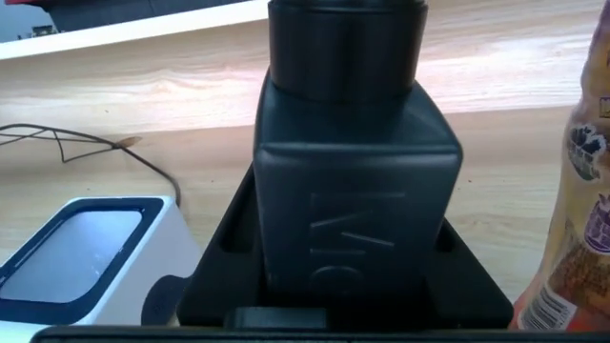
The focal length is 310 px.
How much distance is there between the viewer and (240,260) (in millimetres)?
76

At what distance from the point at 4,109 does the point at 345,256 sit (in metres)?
0.658

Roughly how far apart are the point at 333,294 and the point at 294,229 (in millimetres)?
23

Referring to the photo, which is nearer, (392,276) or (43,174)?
(392,276)

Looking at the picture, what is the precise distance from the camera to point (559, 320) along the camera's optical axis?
0.113m

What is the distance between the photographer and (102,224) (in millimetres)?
198

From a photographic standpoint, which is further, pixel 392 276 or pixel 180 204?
pixel 180 204

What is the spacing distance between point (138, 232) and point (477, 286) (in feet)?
0.586

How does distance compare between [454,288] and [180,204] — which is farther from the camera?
[180,204]

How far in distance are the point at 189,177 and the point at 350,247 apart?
33.1 centimetres

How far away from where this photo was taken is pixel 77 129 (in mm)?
503

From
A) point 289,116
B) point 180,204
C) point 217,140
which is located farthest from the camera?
point 217,140

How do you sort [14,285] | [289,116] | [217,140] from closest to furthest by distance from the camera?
[289,116] → [14,285] → [217,140]

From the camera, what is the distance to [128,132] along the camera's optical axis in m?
0.499

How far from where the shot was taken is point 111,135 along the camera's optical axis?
50.3 centimetres

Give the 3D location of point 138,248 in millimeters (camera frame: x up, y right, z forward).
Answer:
(-44, -93, 173)

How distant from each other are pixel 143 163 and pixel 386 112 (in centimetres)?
40.9

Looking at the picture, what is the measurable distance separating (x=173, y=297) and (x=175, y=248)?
1.22 inches

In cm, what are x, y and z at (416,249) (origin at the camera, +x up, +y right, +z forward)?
(-1.7, 2.4, 6.5)

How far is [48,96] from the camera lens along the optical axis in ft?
1.535

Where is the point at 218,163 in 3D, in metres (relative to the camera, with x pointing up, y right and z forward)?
(0.009, -0.104, 0.378)

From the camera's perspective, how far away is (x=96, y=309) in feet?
0.478

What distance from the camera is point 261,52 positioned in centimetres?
38.3
